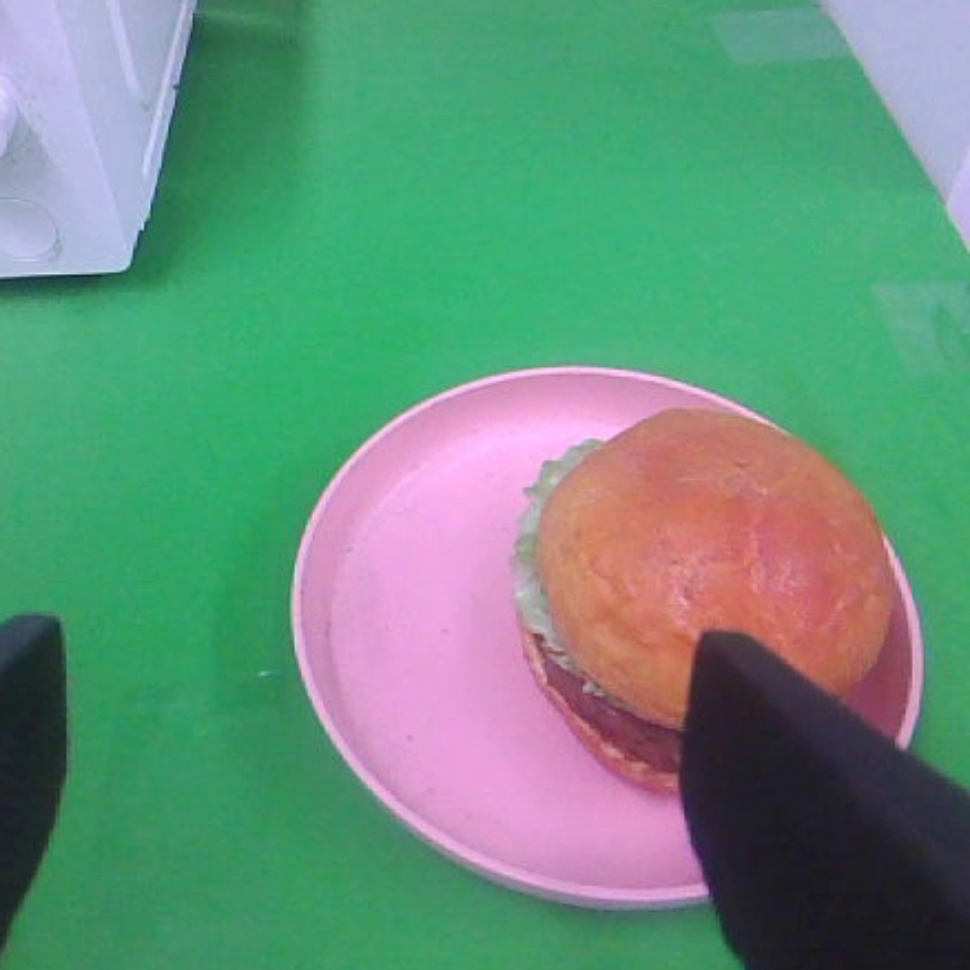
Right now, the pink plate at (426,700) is 0.27 metres from the gripper tips.
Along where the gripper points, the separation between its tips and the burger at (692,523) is 0.18 metres.
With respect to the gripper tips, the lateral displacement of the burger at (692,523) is 0.09 metres right.
